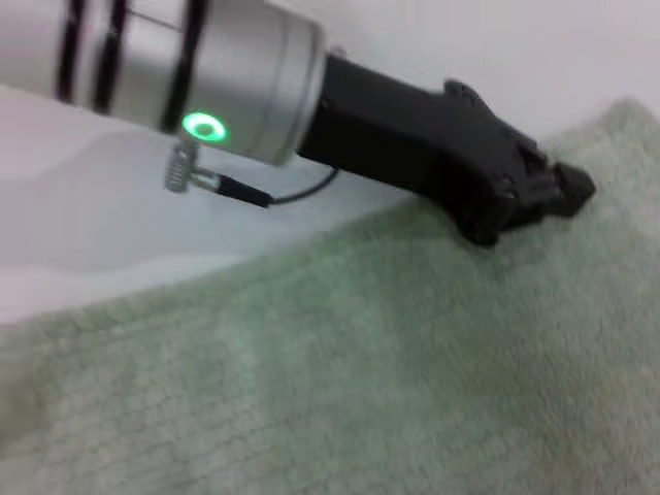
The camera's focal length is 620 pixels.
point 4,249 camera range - 30.5 centimetres.
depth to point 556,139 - 32.3 centimetres.
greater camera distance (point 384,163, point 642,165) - Point 642,165.
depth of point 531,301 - 27.4 centimetres.
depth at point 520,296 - 27.6 centimetres.
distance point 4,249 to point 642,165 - 31.5 centimetres.
